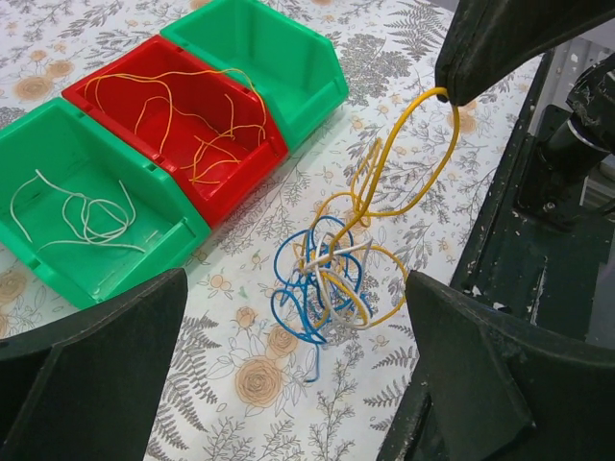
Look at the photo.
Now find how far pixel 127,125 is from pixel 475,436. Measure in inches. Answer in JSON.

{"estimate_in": 16.7}

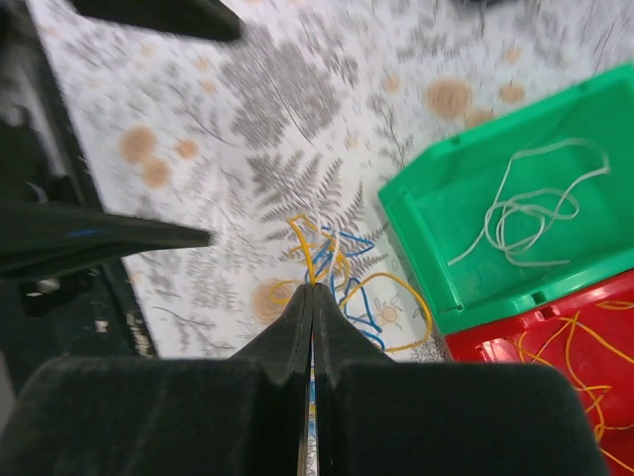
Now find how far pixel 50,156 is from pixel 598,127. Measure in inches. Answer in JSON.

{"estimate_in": 19.8}

